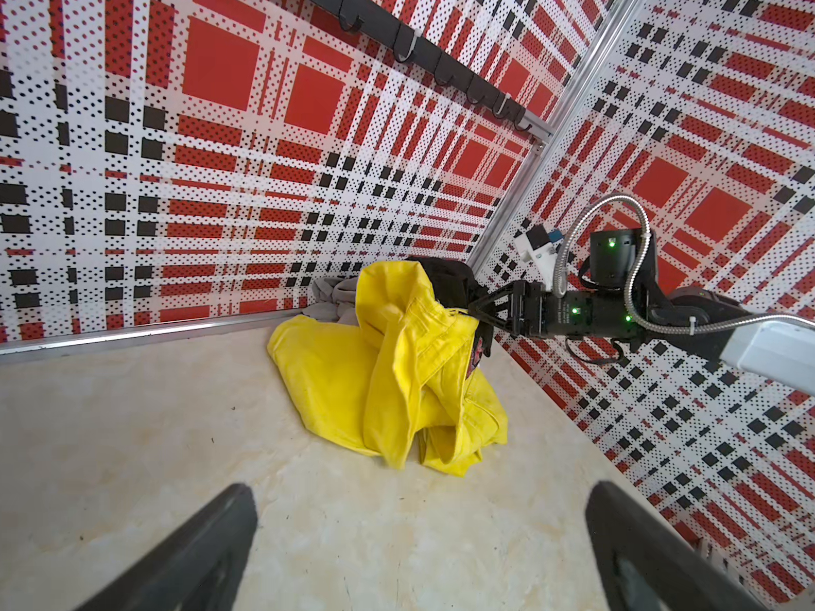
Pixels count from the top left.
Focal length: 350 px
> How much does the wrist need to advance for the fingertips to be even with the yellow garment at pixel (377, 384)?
Roughly 307 millimetres
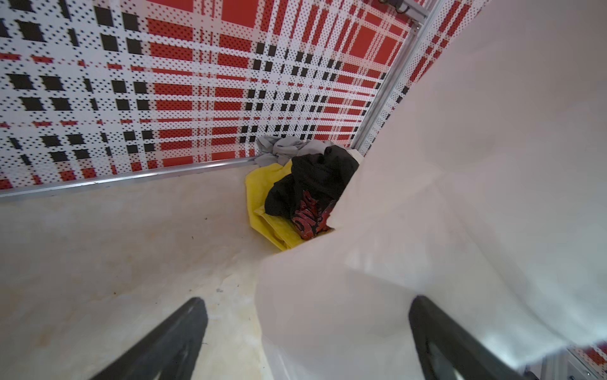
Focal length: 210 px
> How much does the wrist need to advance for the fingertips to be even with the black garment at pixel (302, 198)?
Roughly 332 millimetres
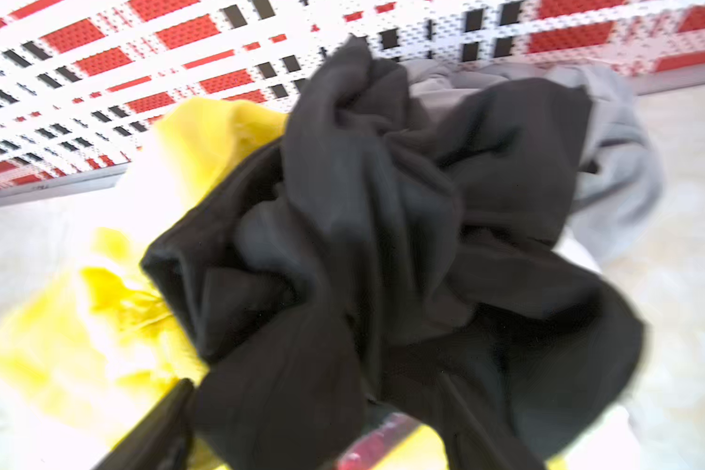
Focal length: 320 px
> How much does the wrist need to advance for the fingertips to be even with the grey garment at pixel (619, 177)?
Roughly 155 millimetres
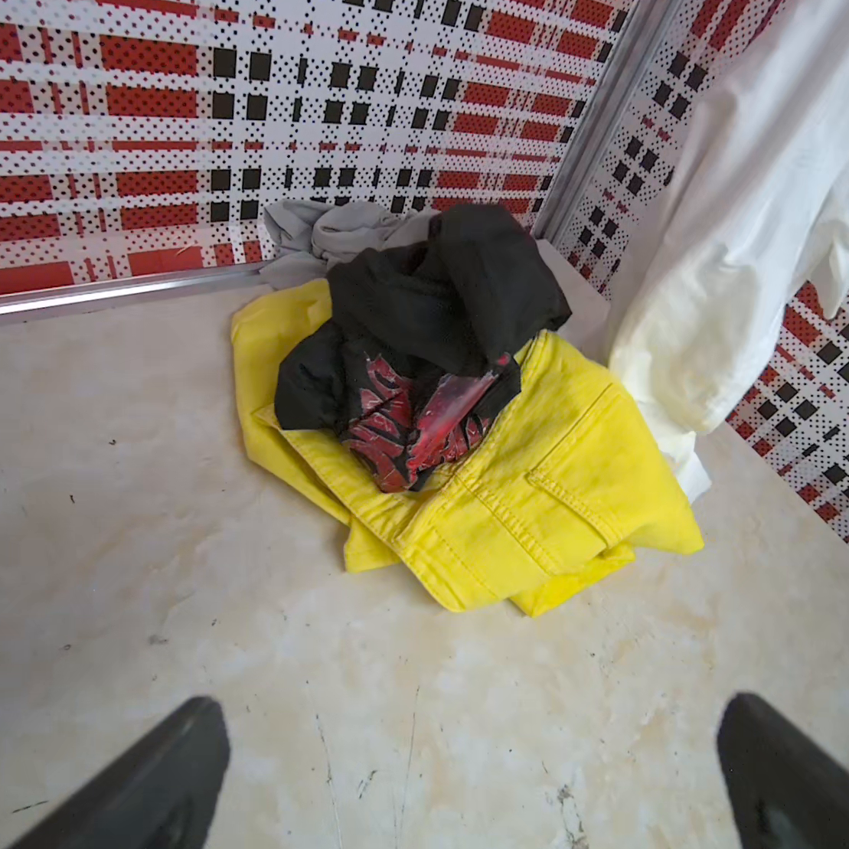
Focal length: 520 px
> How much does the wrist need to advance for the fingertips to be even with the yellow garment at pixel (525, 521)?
Roughly 260 millimetres
